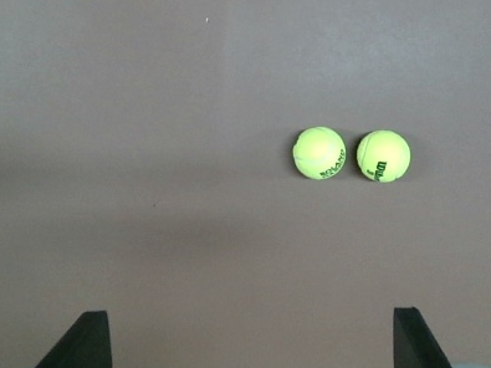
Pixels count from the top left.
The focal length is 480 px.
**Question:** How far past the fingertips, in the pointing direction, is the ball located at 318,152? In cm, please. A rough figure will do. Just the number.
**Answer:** 43

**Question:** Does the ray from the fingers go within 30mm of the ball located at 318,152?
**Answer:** No.

